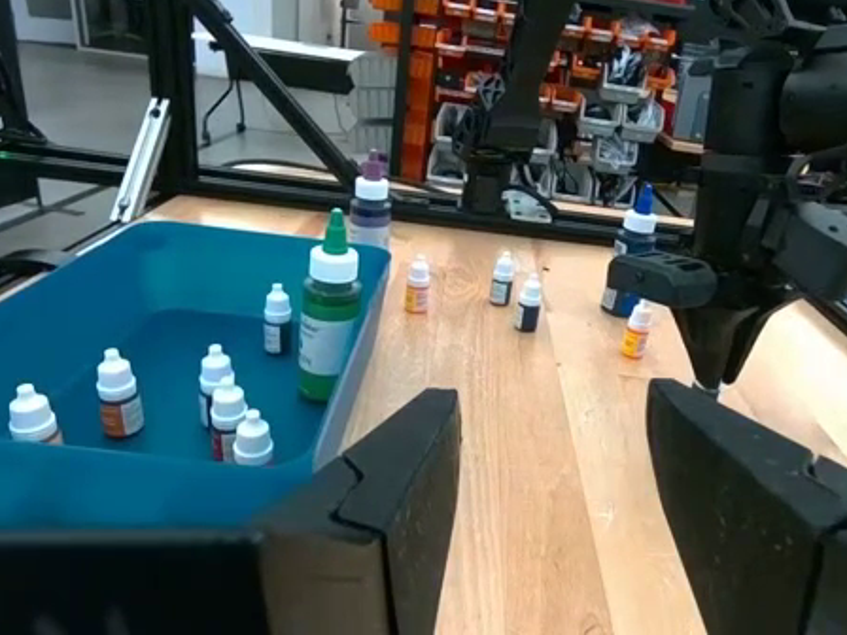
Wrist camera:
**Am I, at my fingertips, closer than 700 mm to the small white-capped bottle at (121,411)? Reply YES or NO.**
YES

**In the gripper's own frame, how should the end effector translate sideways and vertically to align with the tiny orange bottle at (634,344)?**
96 mm right, 149 mm down

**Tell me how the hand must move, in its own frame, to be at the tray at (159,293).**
259 mm left, 98 mm down, 323 mm forward

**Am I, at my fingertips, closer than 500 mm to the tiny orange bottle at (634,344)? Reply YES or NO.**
YES

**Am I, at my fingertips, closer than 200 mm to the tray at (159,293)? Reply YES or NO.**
NO

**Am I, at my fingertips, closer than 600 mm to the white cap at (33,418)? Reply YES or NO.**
YES

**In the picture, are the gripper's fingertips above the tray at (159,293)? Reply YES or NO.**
NO

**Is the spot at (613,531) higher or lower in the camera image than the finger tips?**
lower

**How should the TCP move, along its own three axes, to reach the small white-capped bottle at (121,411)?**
205 mm left, 109 mm down, 178 mm forward

